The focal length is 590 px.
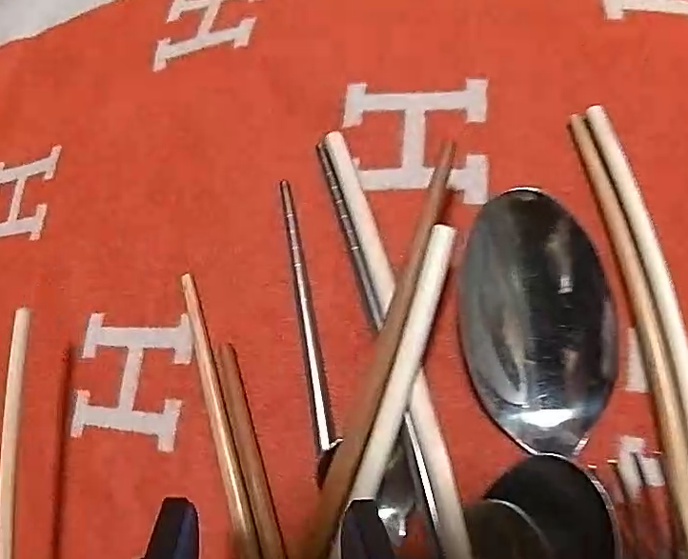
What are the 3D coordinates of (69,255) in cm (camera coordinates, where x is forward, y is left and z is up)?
(20.8, 10.5, 1.2)

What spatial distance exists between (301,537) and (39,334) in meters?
0.129

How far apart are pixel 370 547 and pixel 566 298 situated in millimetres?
73

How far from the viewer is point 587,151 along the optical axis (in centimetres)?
15.6

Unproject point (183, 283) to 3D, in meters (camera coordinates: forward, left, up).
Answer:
(0.184, 0.052, -0.001)

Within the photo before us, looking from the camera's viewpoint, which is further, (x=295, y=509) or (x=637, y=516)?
(x=295, y=509)

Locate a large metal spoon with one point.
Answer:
[535, 315]

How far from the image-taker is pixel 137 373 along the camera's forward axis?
0.598ft

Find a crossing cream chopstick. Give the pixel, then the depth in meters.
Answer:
(399,390), 0.138 meters

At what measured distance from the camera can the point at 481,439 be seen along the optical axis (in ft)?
0.473

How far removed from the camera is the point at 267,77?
0.662ft

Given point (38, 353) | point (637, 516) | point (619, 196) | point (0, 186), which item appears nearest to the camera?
point (637, 516)

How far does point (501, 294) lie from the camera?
0.438 feet

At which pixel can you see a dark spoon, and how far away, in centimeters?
[557, 542], 11.3 centimeters

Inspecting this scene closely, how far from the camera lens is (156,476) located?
0.169 m

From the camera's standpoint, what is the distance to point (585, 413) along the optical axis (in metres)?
0.130

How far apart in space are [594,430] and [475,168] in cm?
8.0

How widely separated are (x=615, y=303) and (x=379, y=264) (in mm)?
65

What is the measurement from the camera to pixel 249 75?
0.672 feet

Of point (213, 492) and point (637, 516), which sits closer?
point (637, 516)
